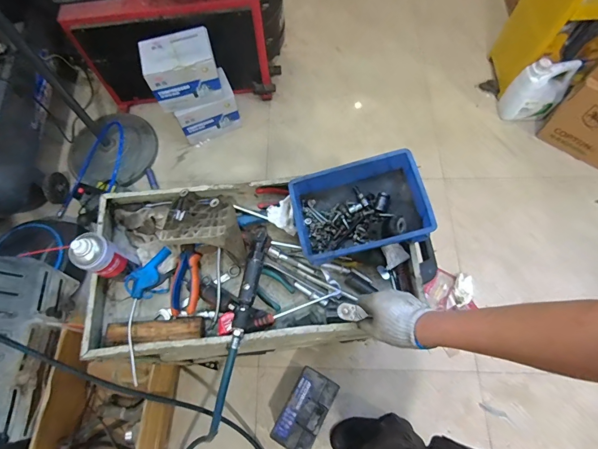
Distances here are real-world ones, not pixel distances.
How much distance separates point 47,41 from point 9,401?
1484mm

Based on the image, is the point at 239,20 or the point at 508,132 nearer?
the point at 239,20

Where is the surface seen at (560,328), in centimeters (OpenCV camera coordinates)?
(26.2, 10.5, 36.8)

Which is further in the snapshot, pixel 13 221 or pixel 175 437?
pixel 13 221

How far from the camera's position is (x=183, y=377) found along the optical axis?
1.277 metres

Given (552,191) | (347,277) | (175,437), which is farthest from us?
(552,191)

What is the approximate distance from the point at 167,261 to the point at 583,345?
68.1cm

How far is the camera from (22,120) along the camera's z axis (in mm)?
1344

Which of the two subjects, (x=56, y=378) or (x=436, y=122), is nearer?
(x=56, y=378)

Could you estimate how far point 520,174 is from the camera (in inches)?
63.60

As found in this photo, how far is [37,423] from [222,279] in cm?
87.2

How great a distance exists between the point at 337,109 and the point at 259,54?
45.3 centimetres

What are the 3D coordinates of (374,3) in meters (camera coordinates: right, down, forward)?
(0.449, -1.323, 2.133)

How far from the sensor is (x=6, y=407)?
1.015m

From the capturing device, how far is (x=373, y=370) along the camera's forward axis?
131.1 cm

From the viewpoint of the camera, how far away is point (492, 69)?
6.063ft

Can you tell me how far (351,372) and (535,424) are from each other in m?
0.624

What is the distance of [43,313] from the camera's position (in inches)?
45.30

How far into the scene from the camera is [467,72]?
77.45 inches

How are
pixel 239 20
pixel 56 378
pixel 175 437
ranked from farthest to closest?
pixel 239 20, pixel 175 437, pixel 56 378

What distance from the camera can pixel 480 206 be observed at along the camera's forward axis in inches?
61.44

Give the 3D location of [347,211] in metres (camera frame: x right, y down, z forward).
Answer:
(0.099, -0.027, 0.745)

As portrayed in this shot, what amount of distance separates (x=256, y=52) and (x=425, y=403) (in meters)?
1.594
